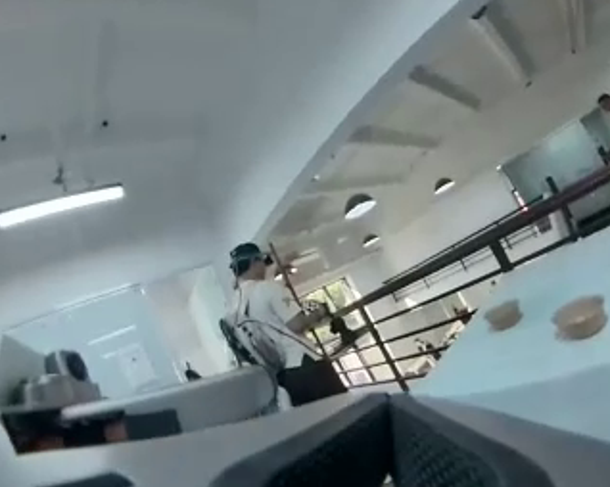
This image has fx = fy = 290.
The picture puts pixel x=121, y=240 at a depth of 3.81 meters.
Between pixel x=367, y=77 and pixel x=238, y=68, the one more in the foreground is pixel x=367, y=77.
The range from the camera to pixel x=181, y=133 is 3.59 meters.
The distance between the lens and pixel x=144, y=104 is 2.99 meters.
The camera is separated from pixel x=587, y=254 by 0.69 meters.
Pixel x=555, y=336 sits 0.42 meters from the camera.
